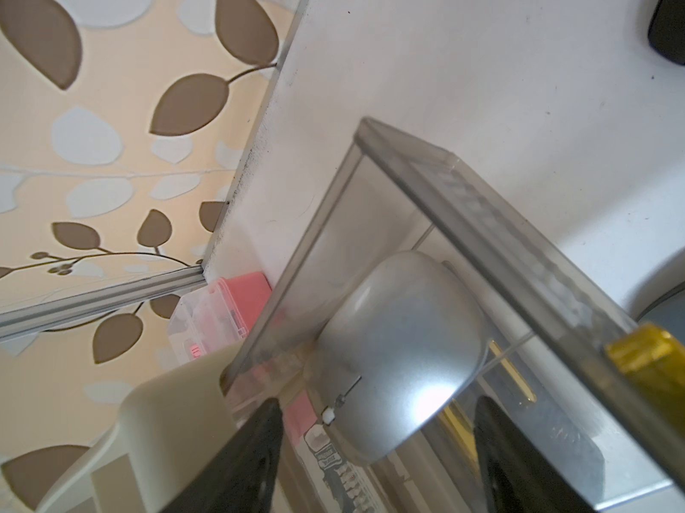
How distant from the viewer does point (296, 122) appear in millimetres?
384

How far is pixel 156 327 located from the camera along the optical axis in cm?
66.7

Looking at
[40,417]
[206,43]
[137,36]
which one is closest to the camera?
[137,36]

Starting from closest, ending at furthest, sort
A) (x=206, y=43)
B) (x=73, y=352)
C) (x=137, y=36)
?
(x=137, y=36) → (x=206, y=43) → (x=73, y=352)

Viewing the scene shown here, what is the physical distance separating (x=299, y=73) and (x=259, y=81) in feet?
0.247

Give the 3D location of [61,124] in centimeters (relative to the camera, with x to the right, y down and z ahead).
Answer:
(-30.2, -13.4, 34.5)

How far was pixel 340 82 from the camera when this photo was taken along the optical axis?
324 mm

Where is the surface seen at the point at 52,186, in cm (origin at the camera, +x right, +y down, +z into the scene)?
(-35.5, -8.1, 39.5)

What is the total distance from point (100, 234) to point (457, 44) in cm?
55.4

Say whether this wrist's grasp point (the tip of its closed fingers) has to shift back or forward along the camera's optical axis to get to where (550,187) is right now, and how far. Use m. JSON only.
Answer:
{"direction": "forward", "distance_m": 0.113}

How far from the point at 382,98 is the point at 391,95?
1.1 centimetres

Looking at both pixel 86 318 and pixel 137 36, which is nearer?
pixel 137 36

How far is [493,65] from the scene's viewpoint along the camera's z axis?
218 millimetres

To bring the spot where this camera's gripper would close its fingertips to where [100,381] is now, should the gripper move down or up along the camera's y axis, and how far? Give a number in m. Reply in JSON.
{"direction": "down", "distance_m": 0.163}

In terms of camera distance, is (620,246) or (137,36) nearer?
(620,246)

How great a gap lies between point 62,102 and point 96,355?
45.0 centimetres

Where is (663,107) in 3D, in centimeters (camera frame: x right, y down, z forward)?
(20.3, -8.8, 15.9)

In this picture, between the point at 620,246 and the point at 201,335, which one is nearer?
the point at 620,246

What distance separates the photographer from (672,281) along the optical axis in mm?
172

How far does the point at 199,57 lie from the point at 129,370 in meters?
0.547

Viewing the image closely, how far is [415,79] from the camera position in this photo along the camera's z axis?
0.264 metres

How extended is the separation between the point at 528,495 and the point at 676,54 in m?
0.241

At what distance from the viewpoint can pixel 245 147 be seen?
47.3cm

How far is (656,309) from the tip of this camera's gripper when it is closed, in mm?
208

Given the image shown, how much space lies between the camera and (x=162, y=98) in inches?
14.55

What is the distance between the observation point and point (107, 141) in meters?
0.380

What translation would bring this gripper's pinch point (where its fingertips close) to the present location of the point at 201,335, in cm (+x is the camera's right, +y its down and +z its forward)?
(-22.0, 6.1, 36.5)
